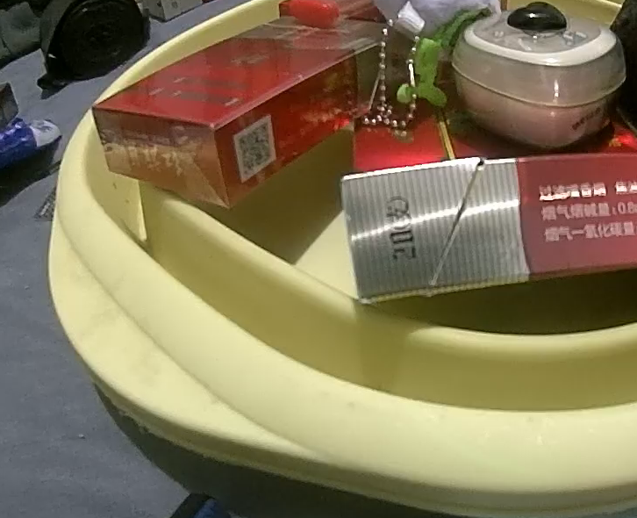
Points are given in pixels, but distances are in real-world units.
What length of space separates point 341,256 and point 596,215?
82 mm

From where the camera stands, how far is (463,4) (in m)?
0.116

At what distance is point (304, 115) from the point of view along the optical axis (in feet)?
0.407

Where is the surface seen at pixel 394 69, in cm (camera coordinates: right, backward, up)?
(1.6, -12.6, 4.7)

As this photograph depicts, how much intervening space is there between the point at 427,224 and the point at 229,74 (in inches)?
2.92

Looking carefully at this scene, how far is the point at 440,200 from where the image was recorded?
0.278 feet

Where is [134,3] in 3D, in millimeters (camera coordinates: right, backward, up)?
(-128, -309, 167)

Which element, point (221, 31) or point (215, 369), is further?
point (221, 31)

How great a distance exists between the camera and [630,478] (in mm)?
58

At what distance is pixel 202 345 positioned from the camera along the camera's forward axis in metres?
0.091

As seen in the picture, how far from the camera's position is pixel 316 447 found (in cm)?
7.4

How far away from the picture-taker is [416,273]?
0.280 ft

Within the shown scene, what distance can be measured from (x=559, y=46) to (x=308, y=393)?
0.279 ft

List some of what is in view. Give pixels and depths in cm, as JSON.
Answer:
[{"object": "silver-and-red carton", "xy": [550, 228], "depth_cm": 8.1}, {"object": "pink round case", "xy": [537, 75], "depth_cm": 9.9}, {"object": "yellow plastic basin", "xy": [462, 439], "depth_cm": 6.7}]

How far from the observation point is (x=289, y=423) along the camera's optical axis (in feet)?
0.254

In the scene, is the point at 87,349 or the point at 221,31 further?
the point at 221,31

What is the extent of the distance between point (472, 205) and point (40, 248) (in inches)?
6.67

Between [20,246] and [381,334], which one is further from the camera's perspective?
[20,246]
